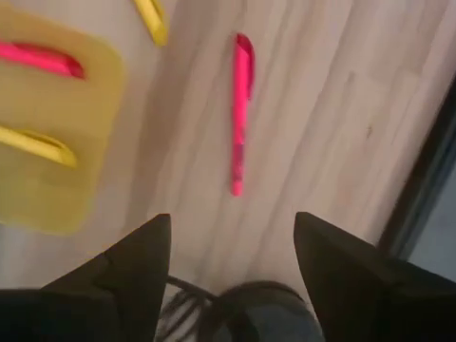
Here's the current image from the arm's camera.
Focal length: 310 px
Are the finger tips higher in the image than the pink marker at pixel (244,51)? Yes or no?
No
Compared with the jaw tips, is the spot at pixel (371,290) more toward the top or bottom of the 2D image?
Bottom
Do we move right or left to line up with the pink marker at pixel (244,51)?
Right
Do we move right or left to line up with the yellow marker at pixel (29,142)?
Left
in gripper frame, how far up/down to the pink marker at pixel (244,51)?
2.4 inches up
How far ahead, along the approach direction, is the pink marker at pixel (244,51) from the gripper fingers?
About 6.8 inches
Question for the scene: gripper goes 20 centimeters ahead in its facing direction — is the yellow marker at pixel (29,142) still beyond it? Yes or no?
No
